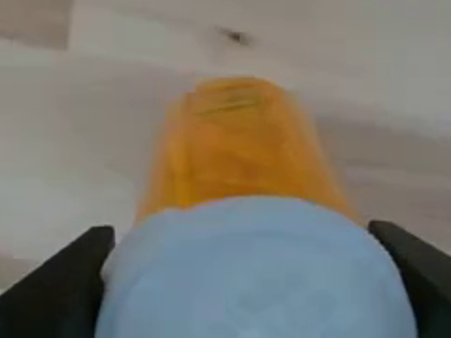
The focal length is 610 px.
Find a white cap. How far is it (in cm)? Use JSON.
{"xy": [259, 323], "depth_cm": 8.2}
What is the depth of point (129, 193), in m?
0.199
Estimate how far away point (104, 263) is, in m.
0.088
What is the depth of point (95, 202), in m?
0.200
